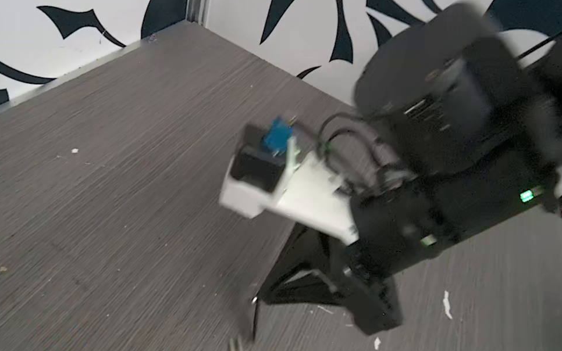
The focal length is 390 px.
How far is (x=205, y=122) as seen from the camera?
55.3 cm

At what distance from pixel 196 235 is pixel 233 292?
0.073 m

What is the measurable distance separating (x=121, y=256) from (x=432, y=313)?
1.107ft

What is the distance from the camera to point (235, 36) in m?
0.802

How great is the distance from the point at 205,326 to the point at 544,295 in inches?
16.89

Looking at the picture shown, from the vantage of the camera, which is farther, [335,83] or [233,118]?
[335,83]

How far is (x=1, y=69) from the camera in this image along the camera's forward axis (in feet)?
1.524

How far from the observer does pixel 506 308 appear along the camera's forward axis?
1.585 feet

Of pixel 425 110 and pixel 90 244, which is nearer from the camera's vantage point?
pixel 425 110

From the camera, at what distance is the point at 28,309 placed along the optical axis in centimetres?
30.4

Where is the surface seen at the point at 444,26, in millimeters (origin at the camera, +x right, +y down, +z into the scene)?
(78, -68, 206)

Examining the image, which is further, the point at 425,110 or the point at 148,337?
the point at 148,337

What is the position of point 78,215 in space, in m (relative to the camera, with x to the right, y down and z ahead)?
(-0.212, 0.039, 0.382)

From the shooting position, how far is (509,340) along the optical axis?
452 millimetres

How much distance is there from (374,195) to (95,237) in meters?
0.273

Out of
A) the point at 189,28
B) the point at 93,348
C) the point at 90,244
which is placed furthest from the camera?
the point at 189,28

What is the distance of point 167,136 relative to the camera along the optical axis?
1.665 ft

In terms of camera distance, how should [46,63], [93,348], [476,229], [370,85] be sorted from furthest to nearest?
1. [46,63]
2. [93,348]
3. [476,229]
4. [370,85]

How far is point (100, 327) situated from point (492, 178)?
1.010 ft

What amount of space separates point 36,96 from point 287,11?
0.454 m

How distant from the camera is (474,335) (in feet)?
1.447

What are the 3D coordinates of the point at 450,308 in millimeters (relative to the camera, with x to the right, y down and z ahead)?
(185, 141, 456)

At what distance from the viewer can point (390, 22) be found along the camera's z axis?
2.232 ft
